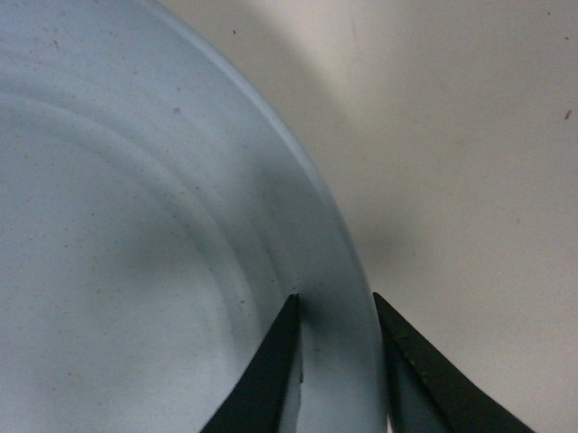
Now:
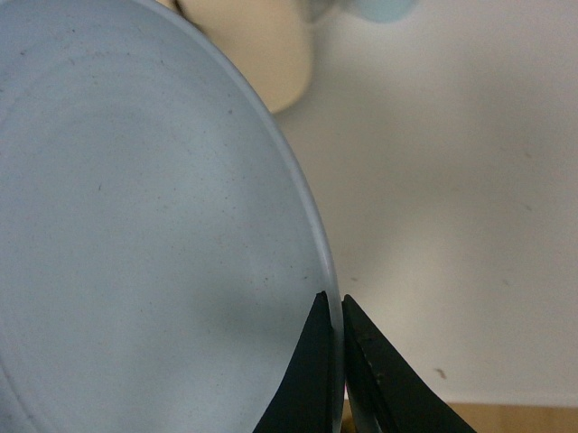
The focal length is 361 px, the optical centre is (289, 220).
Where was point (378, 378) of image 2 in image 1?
on the gripper
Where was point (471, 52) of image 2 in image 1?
out of view
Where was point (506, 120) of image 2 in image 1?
out of view
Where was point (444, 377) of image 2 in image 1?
out of view
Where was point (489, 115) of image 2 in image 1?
out of view
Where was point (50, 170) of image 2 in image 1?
out of view
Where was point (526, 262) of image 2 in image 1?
out of view
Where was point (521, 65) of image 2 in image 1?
out of view
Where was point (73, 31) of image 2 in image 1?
out of view
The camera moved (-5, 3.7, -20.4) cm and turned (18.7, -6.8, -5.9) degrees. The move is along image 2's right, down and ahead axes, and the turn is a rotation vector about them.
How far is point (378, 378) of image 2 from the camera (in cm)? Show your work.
Match in image 1: it moves with the camera, so can't triangulate
Depth: about 7.0 cm
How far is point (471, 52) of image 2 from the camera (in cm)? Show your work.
Match in image 1: out of view, so can't triangulate
Depth: about 30.8 cm
